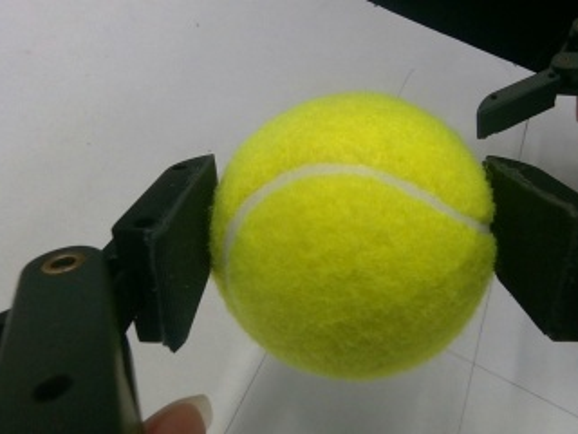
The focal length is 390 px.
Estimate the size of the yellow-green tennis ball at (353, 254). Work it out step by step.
Physical size ~ 6.8 cm
Endpoints: (353, 93), (353, 378)
Apparent size = 378 - 93 = 285 px
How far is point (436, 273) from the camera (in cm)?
8.4
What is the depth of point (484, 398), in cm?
18.6
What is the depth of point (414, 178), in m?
0.083
